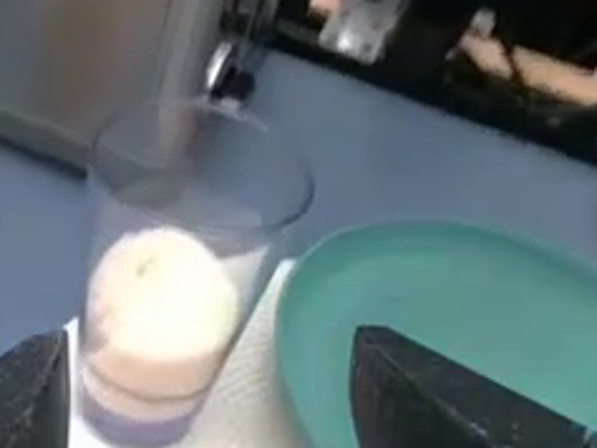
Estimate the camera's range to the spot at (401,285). It's 51.8 cm away.
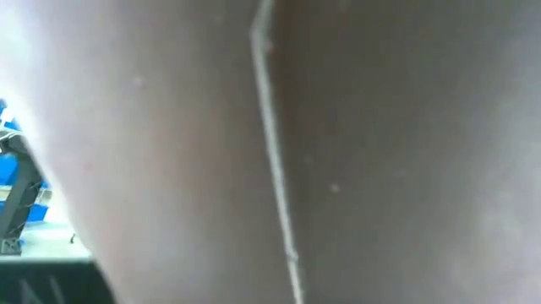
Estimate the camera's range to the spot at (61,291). It's 3.5 cm away.
